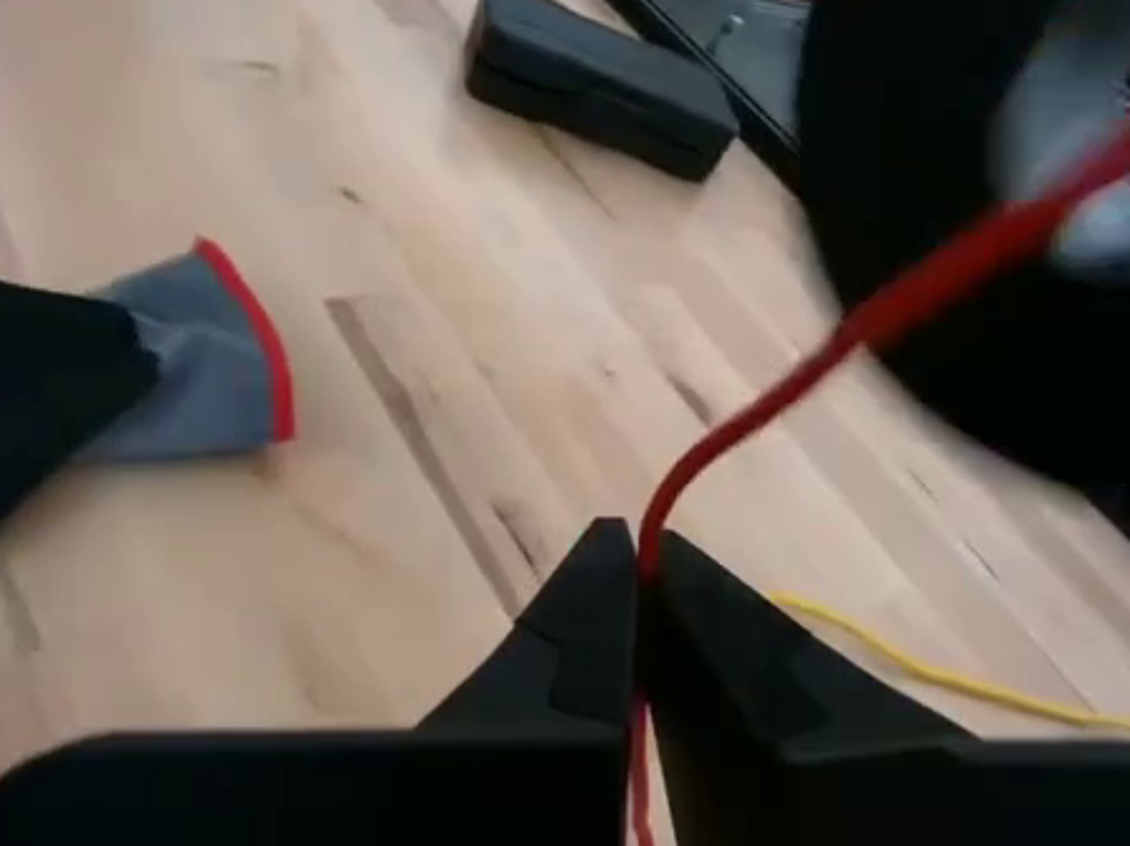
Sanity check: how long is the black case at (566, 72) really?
15.7 cm or so.

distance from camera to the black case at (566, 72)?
Maybe 44.4 cm.

